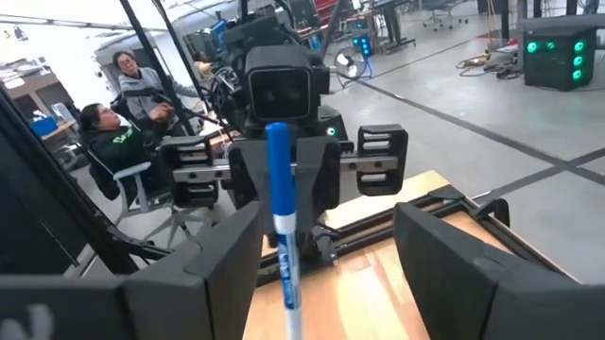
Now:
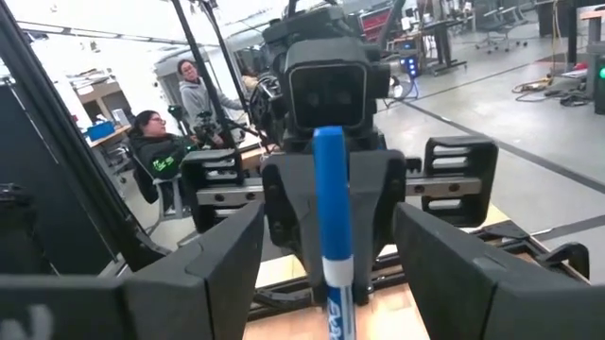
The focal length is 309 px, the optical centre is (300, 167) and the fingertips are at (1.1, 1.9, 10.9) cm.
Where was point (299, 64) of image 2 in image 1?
[256, 68]
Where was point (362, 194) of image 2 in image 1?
[306, 170]
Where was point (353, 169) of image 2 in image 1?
[299, 152]
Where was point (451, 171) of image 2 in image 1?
[377, 151]
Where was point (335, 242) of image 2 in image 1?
[283, 205]
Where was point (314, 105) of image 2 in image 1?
[269, 100]
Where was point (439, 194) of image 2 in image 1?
[367, 169]
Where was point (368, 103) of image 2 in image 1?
[312, 99]
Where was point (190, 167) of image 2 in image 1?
[167, 151]
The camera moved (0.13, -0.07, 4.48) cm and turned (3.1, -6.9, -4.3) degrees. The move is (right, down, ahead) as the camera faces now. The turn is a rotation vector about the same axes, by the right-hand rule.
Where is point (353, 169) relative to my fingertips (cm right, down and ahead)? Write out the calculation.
In image 1: (299, 152)
Lens distortion: small, but the point shifts too little to triangulate reliably
Depth by eye: about 17.5 cm
Right of the camera = (x - centre x) * depth / focal length = (353 - 300) * 17.5 / 309 = 3.0 cm
Down from the camera = (y - centre y) * depth / focal length = (169 - 167) * 17.5 / 309 = 0.1 cm
From the fingertips = (right, down, depth) - fingertips = (3.0, 0.1, 17.5) - (1.1, 1.9, 10.9) = (1.9, -1.8, 6.6) cm
Would closing now pinch that exact spot? no
